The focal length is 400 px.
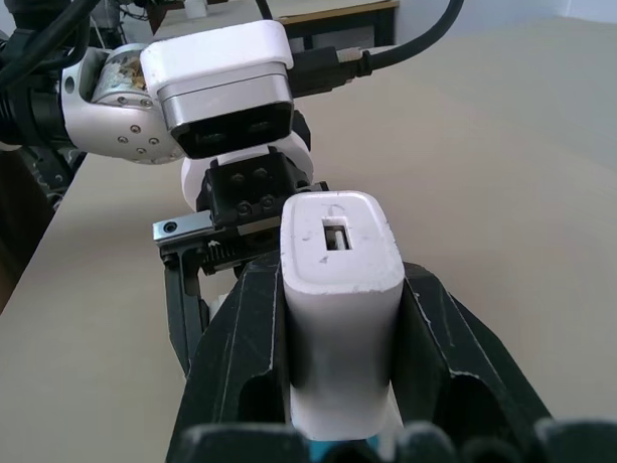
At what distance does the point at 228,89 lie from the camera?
4.37 inches

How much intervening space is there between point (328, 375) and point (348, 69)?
0.346 feet

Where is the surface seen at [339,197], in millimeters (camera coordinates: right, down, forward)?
(7, -8, 95)

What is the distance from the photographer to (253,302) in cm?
7.0

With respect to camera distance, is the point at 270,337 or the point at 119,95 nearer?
the point at 270,337

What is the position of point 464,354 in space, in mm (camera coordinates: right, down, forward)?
(24, 19, 62)

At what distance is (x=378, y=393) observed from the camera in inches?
3.28

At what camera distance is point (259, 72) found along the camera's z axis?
0.365 ft

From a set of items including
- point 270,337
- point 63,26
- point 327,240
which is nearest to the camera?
point 270,337

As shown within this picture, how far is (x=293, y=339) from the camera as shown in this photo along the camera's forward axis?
2.96 inches

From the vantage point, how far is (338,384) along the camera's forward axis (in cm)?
8.1

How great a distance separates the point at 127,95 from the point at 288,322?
0.606ft

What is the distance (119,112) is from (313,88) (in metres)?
0.127

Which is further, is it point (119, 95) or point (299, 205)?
point (119, 95)

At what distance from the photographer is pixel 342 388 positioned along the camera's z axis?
3.21 inches

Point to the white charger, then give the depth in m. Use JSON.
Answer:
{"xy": [337, 292], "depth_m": 0.068}

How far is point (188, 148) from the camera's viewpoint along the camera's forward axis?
5.11 inches

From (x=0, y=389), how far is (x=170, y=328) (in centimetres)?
12.7
